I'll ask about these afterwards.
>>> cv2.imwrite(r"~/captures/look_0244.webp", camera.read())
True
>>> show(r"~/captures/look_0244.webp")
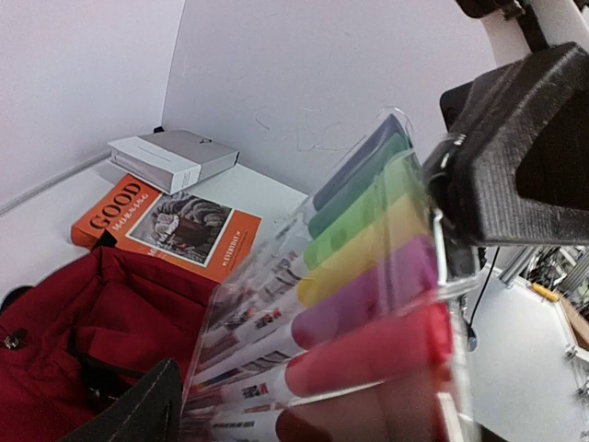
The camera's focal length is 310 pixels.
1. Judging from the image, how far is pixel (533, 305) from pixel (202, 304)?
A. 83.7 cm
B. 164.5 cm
A. 83.7 cm
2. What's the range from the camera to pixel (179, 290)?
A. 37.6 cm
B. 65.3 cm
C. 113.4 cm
A. 37.6 cm
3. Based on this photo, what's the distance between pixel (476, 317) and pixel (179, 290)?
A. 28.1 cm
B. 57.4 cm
B. 57.4 cm
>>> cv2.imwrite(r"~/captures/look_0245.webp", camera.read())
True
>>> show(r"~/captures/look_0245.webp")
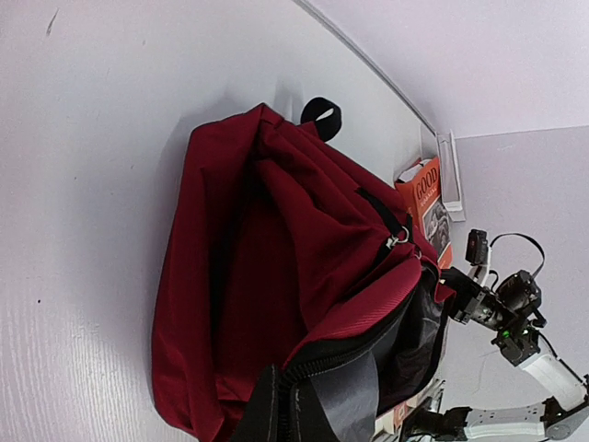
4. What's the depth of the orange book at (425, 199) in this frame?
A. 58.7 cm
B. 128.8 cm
A. 58.7 cm
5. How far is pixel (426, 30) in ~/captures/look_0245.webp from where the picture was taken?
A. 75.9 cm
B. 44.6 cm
B. 44.6 cm
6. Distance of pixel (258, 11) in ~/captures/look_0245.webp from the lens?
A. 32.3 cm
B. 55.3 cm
A. 32.3 cm
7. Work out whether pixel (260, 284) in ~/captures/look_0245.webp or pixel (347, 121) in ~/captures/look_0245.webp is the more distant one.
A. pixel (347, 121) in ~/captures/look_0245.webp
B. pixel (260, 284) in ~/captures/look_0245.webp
A. pixel (347, 121) in ~/captures/look_0245.webp
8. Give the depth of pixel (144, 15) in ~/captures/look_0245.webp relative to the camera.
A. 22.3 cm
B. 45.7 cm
A. 22.3 cm
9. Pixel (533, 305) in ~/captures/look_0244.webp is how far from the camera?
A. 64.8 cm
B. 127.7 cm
A. 64.8 cm
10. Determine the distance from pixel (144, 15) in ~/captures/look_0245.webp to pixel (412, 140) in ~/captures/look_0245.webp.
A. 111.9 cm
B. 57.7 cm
B. 57.7 cm
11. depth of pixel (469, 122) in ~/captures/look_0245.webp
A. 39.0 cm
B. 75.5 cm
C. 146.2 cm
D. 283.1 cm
B. 75.5 cm
